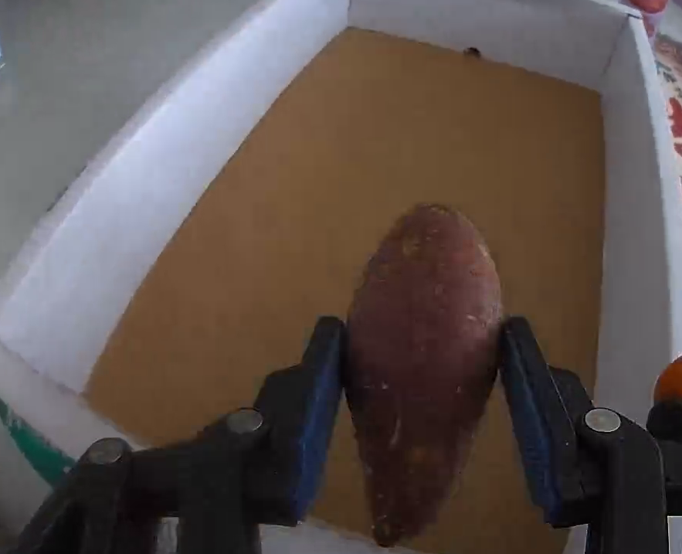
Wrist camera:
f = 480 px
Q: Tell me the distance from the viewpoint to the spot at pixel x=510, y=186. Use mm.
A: 345 mm
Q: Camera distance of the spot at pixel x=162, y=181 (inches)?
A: 11.2 in
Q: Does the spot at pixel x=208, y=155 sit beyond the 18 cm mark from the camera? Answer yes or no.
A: yes
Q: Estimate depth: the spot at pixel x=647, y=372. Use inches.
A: 7.3 in
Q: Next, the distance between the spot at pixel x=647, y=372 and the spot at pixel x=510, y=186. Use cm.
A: 19.9 cm
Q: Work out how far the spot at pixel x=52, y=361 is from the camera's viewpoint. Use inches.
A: 8.9 in
